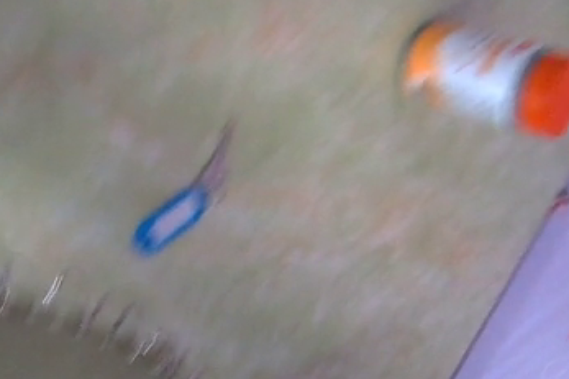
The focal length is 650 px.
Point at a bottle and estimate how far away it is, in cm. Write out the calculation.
Position in the image: (502, 81)
Edge pixels: (484, 119), (505, 36)
Size in pixels = √((505 - 484)² + (119 - 36)²) = 86 px
Actual size ≈ 5.3 cm
Depth = focal length × actual size / size in pixels = 650 × 5.3 / 86 = 40.1 cm
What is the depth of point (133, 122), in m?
0.318
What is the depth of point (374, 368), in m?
0.606
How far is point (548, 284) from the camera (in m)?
0.777
